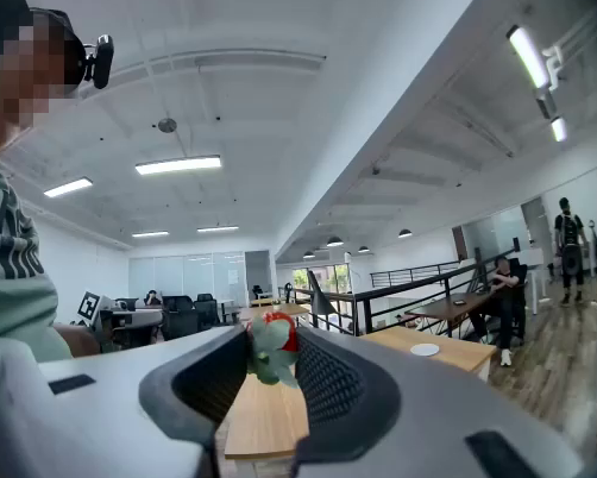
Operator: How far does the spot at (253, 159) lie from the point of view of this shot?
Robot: 3.41 m
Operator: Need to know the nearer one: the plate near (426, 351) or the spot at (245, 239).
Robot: the plate near (426, 351)
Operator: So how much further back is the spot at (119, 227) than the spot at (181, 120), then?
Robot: 1.71 m
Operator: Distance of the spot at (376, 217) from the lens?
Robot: 7.23 m
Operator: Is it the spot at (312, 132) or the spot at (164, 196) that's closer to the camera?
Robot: the spot at (312, 132)
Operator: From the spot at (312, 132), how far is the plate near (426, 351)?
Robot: 2.51 m
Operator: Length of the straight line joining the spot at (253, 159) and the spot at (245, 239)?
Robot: 3.21 m
